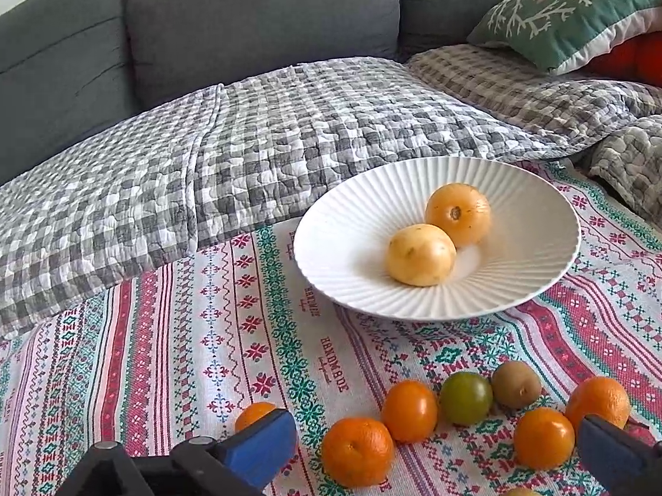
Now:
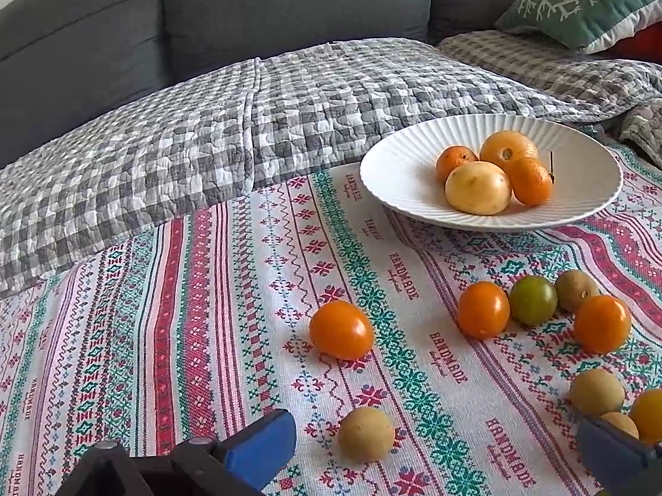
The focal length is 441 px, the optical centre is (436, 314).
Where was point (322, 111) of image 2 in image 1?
[266, 159]
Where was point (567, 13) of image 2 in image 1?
[538, 30]
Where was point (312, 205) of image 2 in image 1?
[253, 270]
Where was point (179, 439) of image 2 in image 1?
out of view
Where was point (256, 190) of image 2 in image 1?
[200, 250]
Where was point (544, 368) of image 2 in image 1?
[472, 477]
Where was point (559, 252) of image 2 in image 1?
[501, 334]
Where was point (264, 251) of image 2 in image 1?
[202, 329]
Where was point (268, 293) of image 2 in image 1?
[202, 381]
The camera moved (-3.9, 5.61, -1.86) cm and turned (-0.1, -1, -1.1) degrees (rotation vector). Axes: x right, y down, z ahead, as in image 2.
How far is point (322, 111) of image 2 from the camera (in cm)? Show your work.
Same point in image 1: (266, 159)
Lens distortion: too large to triangulate
Estimated depth ≈ 41.6 cm
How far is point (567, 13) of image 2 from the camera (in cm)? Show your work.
Same point in image 1: (538, 30)
Lens distortion: too large to triangulate
Estimated depth ≈ 51.3 cm
